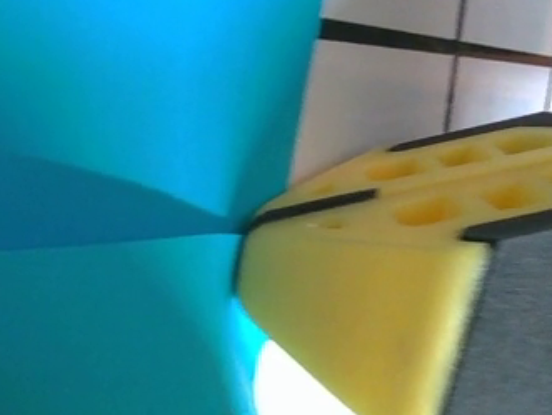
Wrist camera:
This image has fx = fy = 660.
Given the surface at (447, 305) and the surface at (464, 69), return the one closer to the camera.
surface at (447, 305)
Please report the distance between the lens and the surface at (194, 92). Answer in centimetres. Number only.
9.9
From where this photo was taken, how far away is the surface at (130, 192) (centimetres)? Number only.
9.2
